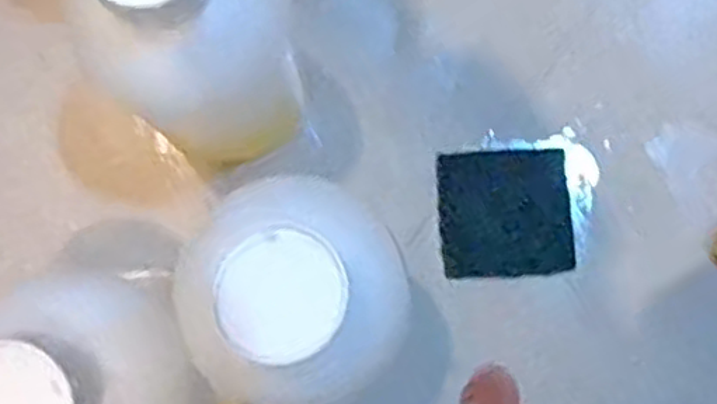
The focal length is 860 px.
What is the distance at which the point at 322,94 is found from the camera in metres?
0.514

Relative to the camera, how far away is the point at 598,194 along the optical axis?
0.517 metres

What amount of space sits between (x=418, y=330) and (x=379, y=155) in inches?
4.19

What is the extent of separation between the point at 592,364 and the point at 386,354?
12.2 cm

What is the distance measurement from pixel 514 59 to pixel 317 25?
0.123m

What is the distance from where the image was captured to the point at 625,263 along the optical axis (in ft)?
1.684

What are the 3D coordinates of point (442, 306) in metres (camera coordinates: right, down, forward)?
(0.050, 0.062, 0.507)

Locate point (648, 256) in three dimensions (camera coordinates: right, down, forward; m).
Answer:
(0.174, 0.032, 0.513)

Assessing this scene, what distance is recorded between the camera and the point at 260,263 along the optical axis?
0.287m

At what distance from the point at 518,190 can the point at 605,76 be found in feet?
0.297

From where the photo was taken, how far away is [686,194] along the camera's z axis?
0.515m

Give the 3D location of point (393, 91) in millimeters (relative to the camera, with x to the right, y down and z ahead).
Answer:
(21, -67, 521)

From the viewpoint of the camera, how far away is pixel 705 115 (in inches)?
20.64

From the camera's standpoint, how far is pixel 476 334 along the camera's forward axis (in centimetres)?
50.6

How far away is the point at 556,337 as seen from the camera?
50.9cm

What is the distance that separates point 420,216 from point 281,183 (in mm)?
85

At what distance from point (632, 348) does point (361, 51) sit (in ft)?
0.789

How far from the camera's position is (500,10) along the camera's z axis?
531 millimetres
